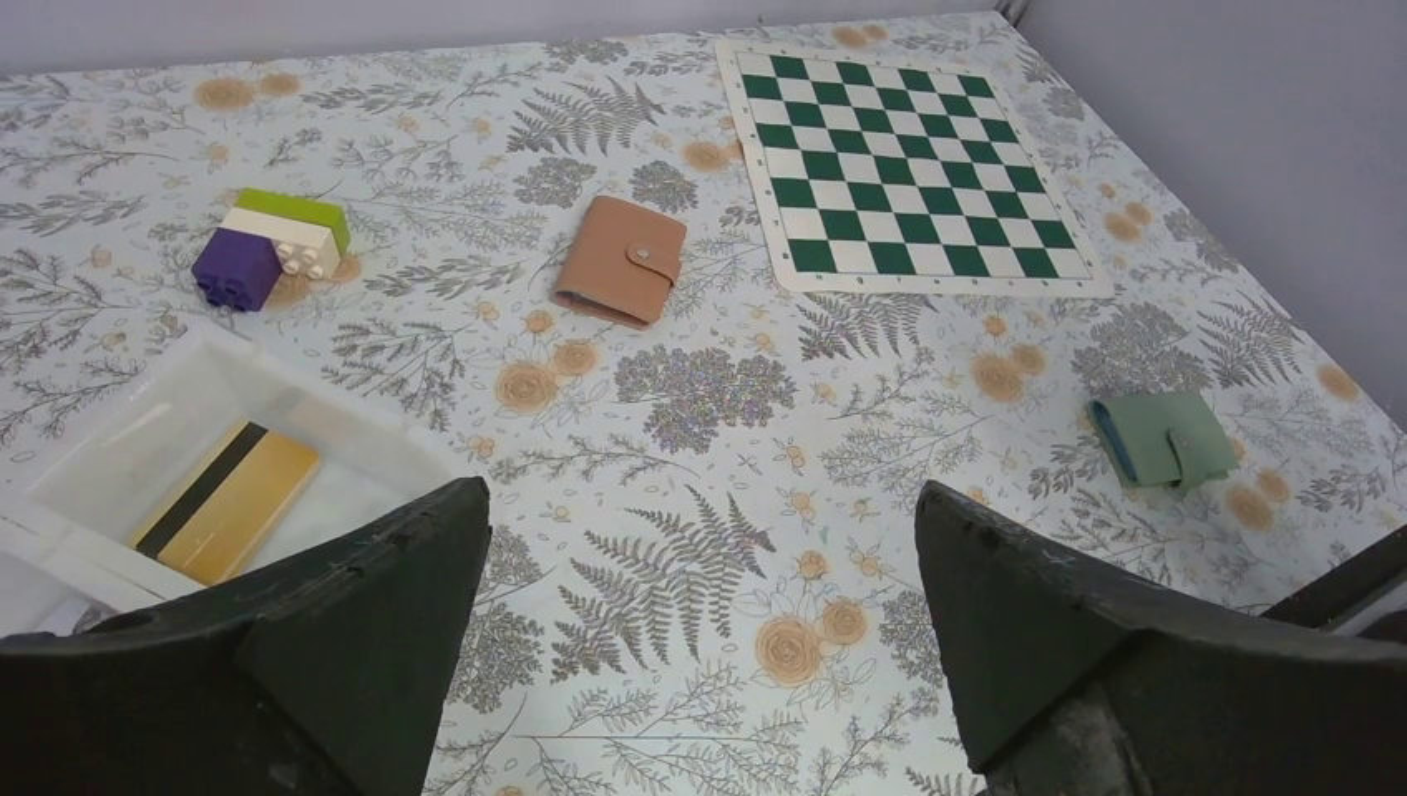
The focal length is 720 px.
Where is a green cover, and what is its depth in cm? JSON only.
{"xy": [1165, 440], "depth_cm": 55.0}
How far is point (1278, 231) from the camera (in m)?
0.714
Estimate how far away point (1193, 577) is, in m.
0.511
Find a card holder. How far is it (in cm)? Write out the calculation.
Location: (618, 277)
Opposite edges: (572, 245), (674, 284)
Size in the image = sqrt((674 - 572)^2 + (284 - 245)^2) = 109 px
Physical size: about 8.1 cm
Distance from the camera = focal length * physical size / size in the image = 720 * 8.1 / 109 = 53.5 cm
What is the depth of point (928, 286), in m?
0.608
